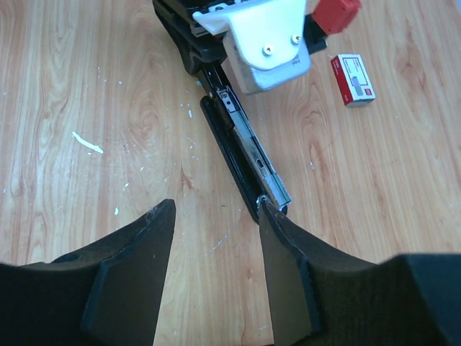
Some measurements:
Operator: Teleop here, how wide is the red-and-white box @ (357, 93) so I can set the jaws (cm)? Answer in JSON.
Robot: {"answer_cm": 4}
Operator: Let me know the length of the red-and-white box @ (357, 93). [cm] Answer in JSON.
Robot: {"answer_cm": 7}
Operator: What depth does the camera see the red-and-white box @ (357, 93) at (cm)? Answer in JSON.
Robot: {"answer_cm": 36}
